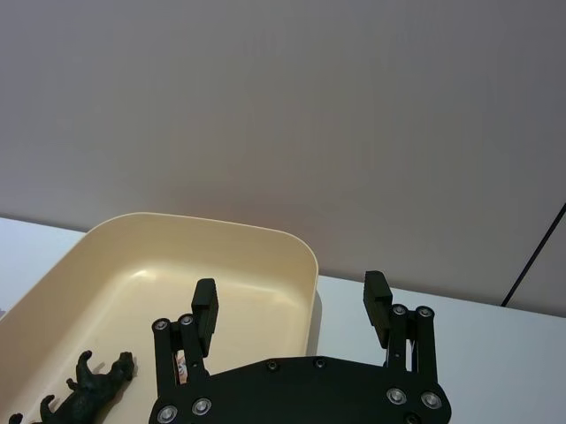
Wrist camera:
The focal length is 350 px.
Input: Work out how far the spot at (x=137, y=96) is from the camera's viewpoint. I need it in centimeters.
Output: Its depth is about 33.7 centimeters.
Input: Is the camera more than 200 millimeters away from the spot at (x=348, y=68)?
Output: yes
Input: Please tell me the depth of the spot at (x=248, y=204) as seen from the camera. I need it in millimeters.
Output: It's about 391 millimeters away.
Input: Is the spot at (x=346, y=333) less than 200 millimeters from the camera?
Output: no
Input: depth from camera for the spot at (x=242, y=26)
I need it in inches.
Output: Looks like 11.0 inches.
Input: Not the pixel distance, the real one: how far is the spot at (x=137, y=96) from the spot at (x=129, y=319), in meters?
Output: Roughly 0.234 meters.
